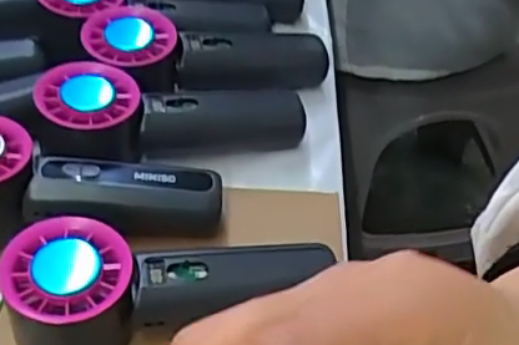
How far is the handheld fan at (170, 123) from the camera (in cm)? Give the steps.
Opposite edges: (35, 105), (305, 128)
Physical size ≈ 16.5 cm
Size in the image = √((305 − 35)² + (128 − 105)²) = 271 px
Focal length ≈ 720 px
Depth = focal length × physical size / size in the image = 720 × 16.5 / 271 = 43.8 cm
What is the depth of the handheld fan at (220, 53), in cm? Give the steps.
Opposite edges: (80, 38), (324, 79)
Physical size ≈ 16.1 cm
Size in the image = √((324 − 80)² + (79 − 38)²) = 247 px
Depth = focal length × physical size / size in the image = 720 × 16.1 / 247 = 46.9 cm
